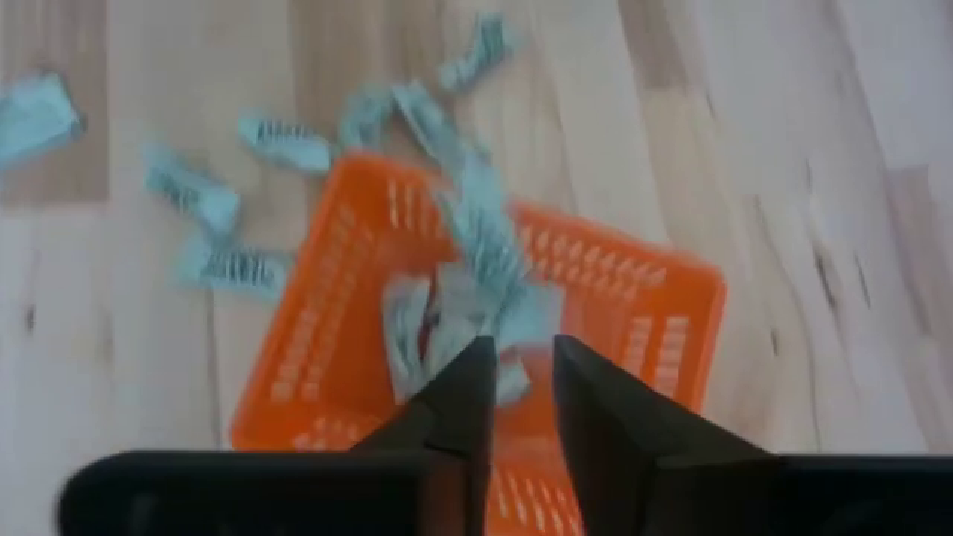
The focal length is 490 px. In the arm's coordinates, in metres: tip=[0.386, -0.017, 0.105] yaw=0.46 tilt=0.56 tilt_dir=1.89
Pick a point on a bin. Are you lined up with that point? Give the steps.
Bin: at (654, 328)
Going straight down, the gripper lands at: (480, 361)
Offset right in the picture ≈ 0.073 m
Offset up in the picture ≈ 0.014 m
Picture right, in the arm's axes = (cos(yaw), sin(yaw)) = (cos(0.46), sin(0.46)) = (0.896, 0.444)
Picture up, in the arm's axes = (-sin(yaw), cos(yaw)) = (-0.444, 0.896)
Move = offset right × picture right + offset up × picture up = 0.073 × (0.896, 0.444) + 0.014 × (-0.444, 0.896) = (0.059, 0.045) m
Goal = tip + move = (0.386, -0.017) + (0.059, 0.045) = (0.445, 0.028) m
Distance to move = √(0.059² + 0.045²) = 0.074 m
Lined up (within 0.02 m)? 0.074 ≥ 0.02, so no
